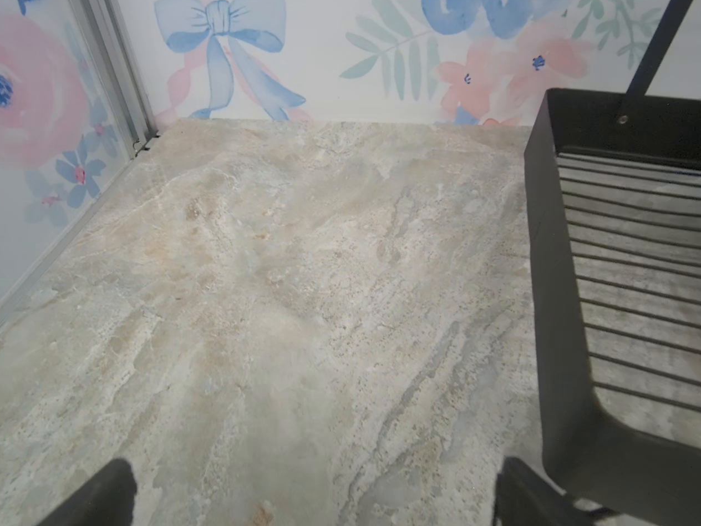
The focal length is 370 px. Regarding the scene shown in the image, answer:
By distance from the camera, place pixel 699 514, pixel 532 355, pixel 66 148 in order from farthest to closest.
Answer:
pixel 66 148 → pixel 532 355 → pixel 699 514

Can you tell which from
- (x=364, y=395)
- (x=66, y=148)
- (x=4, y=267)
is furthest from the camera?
(x=66, y=148)

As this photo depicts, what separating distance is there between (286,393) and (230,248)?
0.12 metres

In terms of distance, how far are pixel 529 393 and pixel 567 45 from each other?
34.1 centimetres

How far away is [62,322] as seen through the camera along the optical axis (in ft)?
0.75

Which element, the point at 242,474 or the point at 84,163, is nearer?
the point at 242,474

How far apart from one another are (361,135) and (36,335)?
0.33 m

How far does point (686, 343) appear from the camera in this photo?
0.765 ft

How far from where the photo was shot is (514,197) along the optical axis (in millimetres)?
333

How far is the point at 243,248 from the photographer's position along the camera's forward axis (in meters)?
0.28

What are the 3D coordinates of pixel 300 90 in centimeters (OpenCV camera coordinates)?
(-5.9, -18.4, 42.3)

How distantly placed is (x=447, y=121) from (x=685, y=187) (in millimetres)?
213

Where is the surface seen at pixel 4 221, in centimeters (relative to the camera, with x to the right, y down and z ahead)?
(-29.6, -3.3, 29.0)

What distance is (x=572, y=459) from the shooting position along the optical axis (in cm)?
15.8

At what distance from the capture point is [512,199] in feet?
1.08

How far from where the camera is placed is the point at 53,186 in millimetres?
338

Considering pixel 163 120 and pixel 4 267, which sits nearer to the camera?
pixel 4 267

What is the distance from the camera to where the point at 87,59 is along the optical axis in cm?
37.1

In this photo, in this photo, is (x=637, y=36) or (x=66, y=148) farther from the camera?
(x=637, y=36)

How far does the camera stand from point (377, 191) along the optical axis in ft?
1.10

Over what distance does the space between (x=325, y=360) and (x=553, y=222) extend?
5.81 inches

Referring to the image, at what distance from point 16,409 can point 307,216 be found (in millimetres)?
220

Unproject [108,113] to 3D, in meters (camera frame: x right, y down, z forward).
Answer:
(-0.280, -0.161, 0.404)
